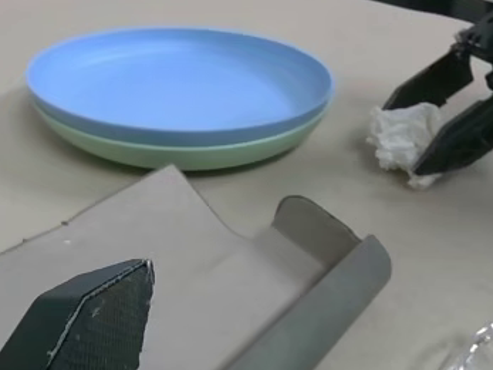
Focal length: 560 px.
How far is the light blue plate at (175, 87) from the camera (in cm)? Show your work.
Physical size ≈ 18.5 cm
Edges: (30, 87), (333, 87)
Size in the image = 333 - 30 = 303 px
Depth = focal length × physical size / size in the image = 560 × 18.5 / 303 = 34.2 cm
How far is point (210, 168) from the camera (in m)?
0.305
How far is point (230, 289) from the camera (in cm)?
24.2
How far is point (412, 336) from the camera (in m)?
0.230
